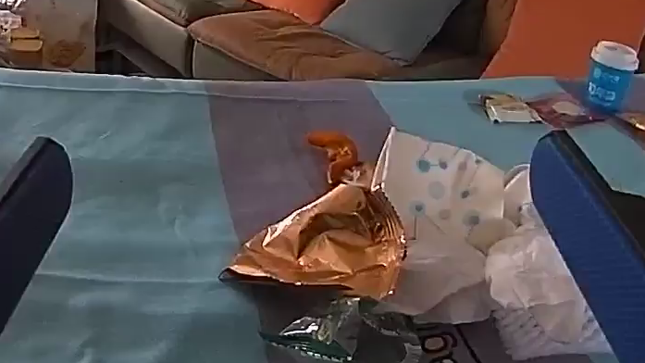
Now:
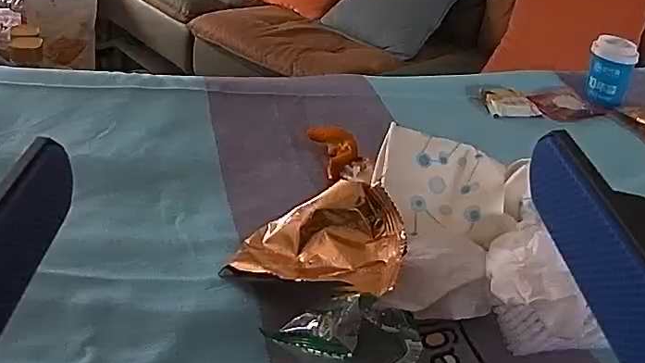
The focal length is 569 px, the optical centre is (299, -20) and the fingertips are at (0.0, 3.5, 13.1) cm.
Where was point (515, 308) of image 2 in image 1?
[514, 313]
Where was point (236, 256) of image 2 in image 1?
[236, 260]
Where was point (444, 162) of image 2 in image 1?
[444, 167]
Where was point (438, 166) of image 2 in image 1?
[437, 171]
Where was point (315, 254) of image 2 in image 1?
[314, 258]
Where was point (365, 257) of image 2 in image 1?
[365, 261]
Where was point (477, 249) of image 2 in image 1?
[476, 254]
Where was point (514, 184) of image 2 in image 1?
[514, 190]
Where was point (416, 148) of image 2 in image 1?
[416, 153]
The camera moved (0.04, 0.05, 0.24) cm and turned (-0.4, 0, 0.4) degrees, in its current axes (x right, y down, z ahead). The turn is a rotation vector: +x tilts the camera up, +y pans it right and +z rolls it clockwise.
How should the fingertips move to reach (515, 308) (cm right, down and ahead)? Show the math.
In image 1: (514, 313)
Lens distortion: too large to triangulate
Depth by eye ≈ 23.0 cm
Right of the camera ≈ 10.6 cm
Down from the camera ≈ 16.1 cm
Offset = (right, down, depth) − fingertips = (10.6, 16.1, 23.0) − (0.0, 3.5, 13.1) = (10.6, 12.6, 9.9) cm
Would the fingertips close on that exact spot? no
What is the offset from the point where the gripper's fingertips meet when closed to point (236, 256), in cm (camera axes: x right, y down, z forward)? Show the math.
In image 1: (236, 260)
Lens distortion: too large to triangulate
Depth by eye ≈ 28.3 cm
Right of the camera ≈ -3.4 cm
Down from the camera ≈ 15.1 cm
Offset = (right, down, depth) − fingertips = (-3.4, 15.1, 28.3) − (0.0, 3.5, 13.1) = (-3.4, 11.6, 15.2) cm
Would the fingertips close on that exact spot? no
